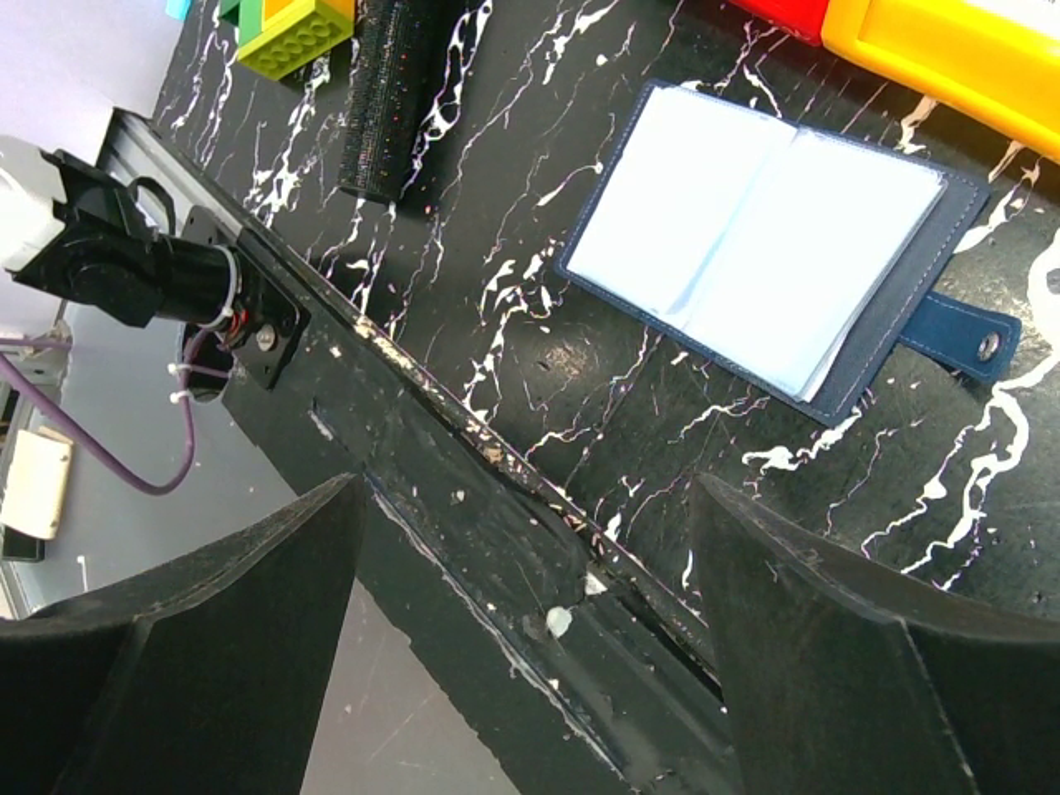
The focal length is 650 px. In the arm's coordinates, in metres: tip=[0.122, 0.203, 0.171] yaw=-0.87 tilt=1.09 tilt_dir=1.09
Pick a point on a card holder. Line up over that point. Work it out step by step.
Card holder: at (878, 323)
Where the gripper would land: (747, 481)
Gap right in the picture ≈ 0.055 m
Gap up in the picture ≈ 0.061 m
Picture right, in the arm's axes = (cos(yaw), sin(yaw)) = (cos(-0.87), sin(-0.87)) = (0.645, -0.764)
Picture up, in the arm's axes = (-sin(yaw), cos(yaw)) = (0.764, 0.645)
Move = gap right × picture right + gap up × picture up = 0.055 × (0.645, -0.764) + 0.061 × (0.764, 0.645) = (0.082, -0.003) m
New position = tip + move = (0.122, 0.203) + (0.082, -0.003) = (0.204, 0.200) m
Distance to move = √(0.082² + (-0.003)²) = 0.082 m
Lined up before the move (within 0.02 m)? 0.082 ≥ 0.02, so no
